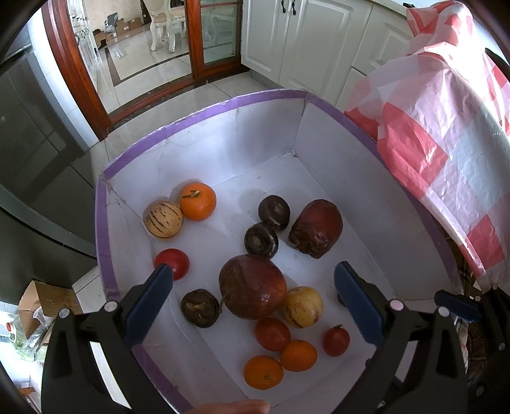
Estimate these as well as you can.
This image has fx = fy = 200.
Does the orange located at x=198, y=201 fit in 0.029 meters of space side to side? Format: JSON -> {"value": false}
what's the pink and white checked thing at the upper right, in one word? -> cloth
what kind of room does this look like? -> a home kitchen
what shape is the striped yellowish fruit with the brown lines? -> round, slightly oval
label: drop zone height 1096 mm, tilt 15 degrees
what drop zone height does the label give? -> the label gives a drop zone height of 1096 mm.
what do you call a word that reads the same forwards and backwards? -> a palindrome
